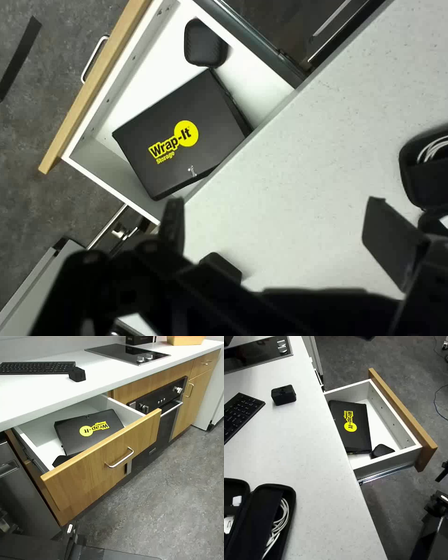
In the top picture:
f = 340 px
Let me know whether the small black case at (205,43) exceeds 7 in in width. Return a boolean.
false

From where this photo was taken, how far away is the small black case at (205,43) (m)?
0.573 m

